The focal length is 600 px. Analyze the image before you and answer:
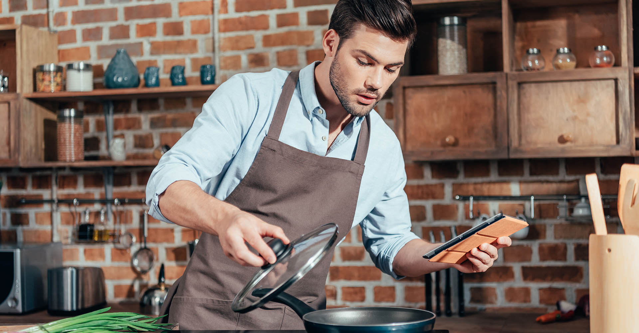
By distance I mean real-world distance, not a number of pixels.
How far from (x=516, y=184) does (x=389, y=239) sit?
3.64 ft

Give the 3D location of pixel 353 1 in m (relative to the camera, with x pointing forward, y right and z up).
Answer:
(1.40, 0.08, 0.38)

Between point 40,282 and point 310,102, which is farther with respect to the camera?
point 40,282

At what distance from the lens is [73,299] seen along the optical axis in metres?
2.53

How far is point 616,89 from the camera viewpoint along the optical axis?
2.18 m

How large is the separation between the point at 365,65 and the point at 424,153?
100 centimetres

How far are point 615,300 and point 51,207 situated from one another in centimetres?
256

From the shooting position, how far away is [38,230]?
9.65ft

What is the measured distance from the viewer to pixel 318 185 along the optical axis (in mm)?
1463

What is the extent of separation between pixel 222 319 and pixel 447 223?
4.62ft

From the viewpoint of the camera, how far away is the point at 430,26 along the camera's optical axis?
2568mm

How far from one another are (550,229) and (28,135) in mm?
2302

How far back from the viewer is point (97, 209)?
289cm

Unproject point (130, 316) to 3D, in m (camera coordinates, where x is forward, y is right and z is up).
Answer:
(1.08, -0.34, -0.27)

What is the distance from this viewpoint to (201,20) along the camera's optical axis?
278 centimetres

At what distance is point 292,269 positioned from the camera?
2.74 ft

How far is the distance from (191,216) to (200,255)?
1.53 ft

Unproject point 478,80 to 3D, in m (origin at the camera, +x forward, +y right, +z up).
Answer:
(2.27, 0.60, 0.32)

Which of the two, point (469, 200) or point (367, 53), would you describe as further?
point (469, 200)

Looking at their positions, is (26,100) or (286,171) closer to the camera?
(286,171)

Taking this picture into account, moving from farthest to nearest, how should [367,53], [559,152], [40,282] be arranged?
[40,282]
[559,152]
[367,53]

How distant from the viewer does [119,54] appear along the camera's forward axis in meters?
2.67

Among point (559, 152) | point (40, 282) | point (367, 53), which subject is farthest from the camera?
point (40, 282)
